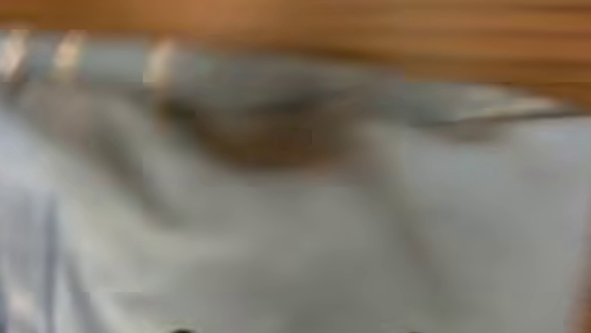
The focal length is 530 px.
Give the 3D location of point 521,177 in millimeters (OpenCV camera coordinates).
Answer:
(81, 4, 191)

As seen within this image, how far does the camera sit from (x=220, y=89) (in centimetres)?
19.0

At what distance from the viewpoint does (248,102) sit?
0.191 m

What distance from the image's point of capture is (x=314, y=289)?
0.208 meters

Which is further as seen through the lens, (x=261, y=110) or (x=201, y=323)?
(x=201, y=323)

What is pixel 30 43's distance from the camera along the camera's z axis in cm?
19.0

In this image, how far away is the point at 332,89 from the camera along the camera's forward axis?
18.7cm

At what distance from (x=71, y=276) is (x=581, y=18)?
0.692 feet

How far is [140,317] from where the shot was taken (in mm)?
217

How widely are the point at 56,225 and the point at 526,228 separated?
17.9cm

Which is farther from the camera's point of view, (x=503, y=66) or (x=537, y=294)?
(x=537, y=294)

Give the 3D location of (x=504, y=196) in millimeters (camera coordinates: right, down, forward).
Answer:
(76, 11, 193)

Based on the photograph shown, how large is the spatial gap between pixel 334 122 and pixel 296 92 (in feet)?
0.056

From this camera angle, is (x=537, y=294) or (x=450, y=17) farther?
(x=537, y=294)

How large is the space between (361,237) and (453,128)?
0.171 ft

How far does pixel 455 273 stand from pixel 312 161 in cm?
7.0

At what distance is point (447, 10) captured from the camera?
0.178m

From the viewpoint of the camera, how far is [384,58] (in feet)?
0.601

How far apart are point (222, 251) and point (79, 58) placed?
8.9 cm

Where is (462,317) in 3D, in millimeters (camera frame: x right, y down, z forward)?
(65, 59, 208)

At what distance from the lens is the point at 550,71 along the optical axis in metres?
0.181
